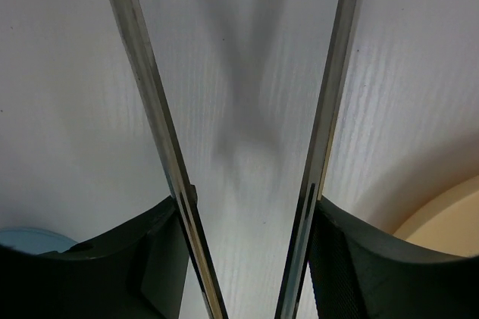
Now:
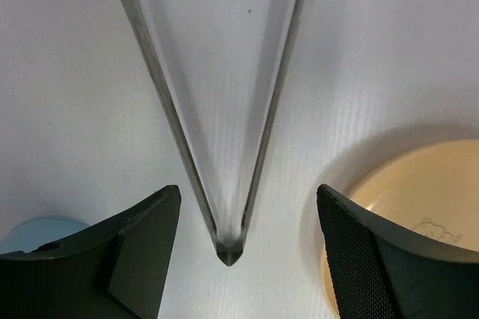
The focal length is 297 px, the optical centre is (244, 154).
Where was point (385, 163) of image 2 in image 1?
[464, 175]
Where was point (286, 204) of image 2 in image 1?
hidden
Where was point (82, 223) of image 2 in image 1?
[60, 235]
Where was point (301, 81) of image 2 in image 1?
[368, 61]
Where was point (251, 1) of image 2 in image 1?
out of view
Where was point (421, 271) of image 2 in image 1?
on the gripper
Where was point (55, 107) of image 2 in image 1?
[8, 91]
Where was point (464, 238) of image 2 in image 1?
out of view
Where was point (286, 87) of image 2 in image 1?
[344, 69]
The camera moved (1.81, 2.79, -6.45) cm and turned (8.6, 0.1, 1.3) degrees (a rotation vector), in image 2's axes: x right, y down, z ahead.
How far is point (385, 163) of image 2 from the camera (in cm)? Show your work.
Same point in image 1: (464, 175)
Lens distortion: small
Corrected for the turn = (464, 175) rotated by (-8.6, -0.1, -1.3) degrees = (469, 215)
Shift in x = 469 − 385 = 84 px
Pixels from centre = 469 − 244 = 225 px
Depth = (focal length × move right − pixels from centre × move ahead) / shift = (297 × 1.81 − 225 × (-6.45)) / 84 = (537.57 − (-1451.25)) / 84 = 1988.82 / 84 = 23.7 cm
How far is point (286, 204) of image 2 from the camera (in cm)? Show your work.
Same point in image 1: hidden, so can't triangulate
Depth ≈ 24.4 cm
